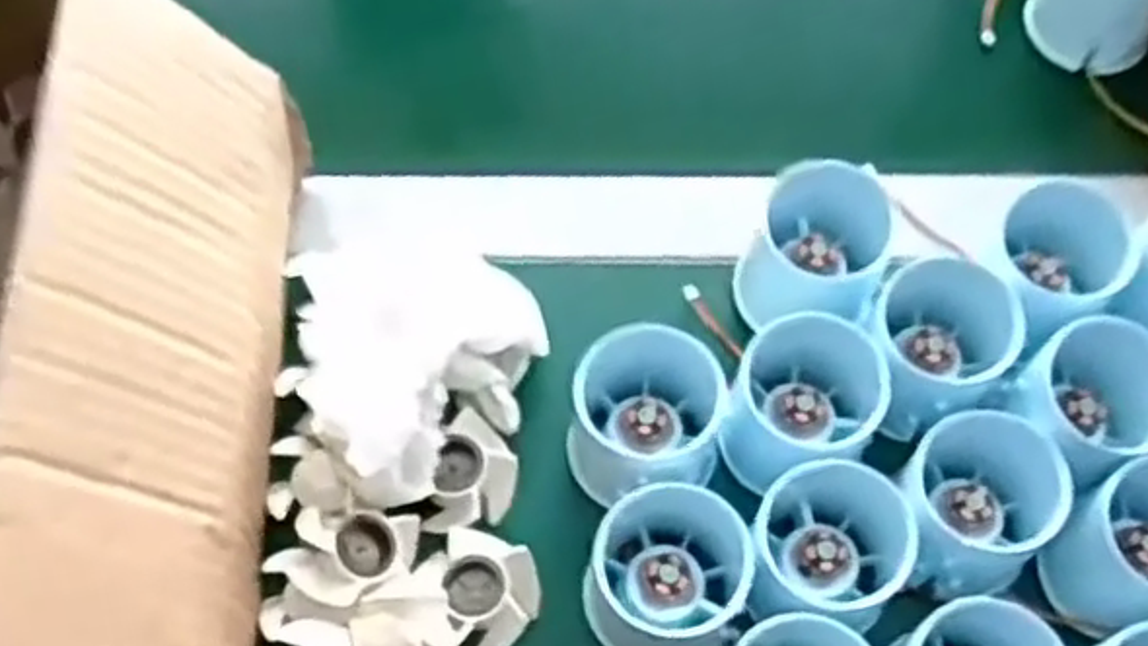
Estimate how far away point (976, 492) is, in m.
0.388
